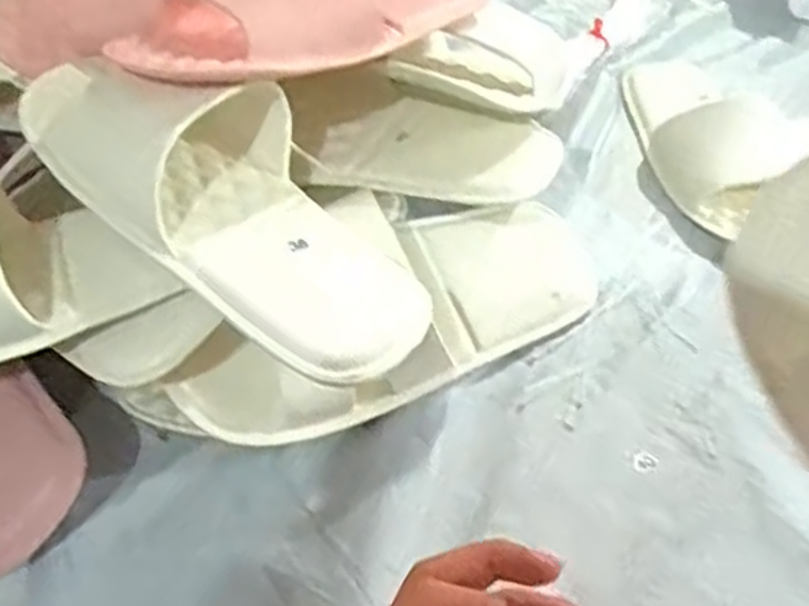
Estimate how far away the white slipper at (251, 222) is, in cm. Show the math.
Edge pixels: (57, 68), (414, 351)
Actual size across the line of sight ≈ 23.1 cm
Size in the image = √((414 − 57)² + (351 − 68)²) = 456 px
Focal length ≈ 860 px
Depth = focal length × actual size ÷ size in the image = 860 × 23.1 ÷ 456 = 43.6 cm
